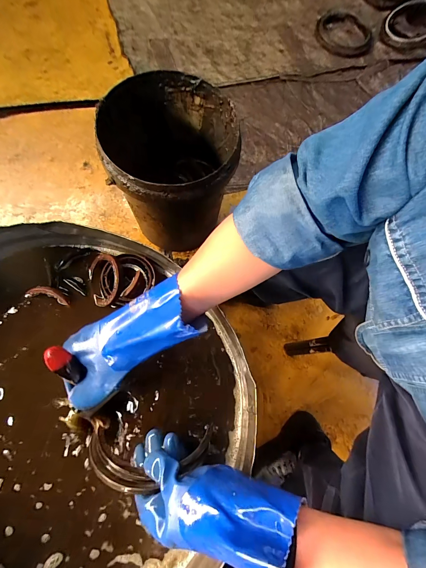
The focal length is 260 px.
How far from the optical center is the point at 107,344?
302 mm

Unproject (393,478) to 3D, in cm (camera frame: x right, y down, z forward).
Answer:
(22.2, 23.9, 32.3)

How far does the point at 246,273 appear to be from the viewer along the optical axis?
294mm

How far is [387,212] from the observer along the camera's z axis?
20.3 cm

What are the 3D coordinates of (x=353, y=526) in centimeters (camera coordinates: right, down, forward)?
(14.2, 24.4, 26.5)

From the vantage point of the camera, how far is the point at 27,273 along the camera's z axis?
17.53 inches

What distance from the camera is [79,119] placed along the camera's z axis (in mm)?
869

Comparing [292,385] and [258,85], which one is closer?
[292,385]

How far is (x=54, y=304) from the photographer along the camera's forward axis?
17.36 inches

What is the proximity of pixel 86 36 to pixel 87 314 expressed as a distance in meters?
1.13

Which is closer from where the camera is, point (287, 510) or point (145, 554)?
point (287, 510)

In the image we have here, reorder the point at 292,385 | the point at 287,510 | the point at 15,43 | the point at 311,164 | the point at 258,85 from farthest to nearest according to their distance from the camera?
the point at 15,43 > the point at 258,85 > the point at 292,385 > the point at 287,510 > the point at 311,164

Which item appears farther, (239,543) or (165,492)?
(165,492)

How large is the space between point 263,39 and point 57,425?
1.13 meters

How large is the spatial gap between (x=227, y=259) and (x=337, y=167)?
0.422ft

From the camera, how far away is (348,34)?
935mm

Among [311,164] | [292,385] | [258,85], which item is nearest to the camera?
[311,164]

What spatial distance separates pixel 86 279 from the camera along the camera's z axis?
459 mm

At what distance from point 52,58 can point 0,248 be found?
981mm

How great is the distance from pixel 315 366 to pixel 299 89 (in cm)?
86.0

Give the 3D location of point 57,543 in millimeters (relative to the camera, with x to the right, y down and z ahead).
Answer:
(-210, 351, 356)

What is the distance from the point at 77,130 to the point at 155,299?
2.837ft

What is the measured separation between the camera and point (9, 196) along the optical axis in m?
0.84
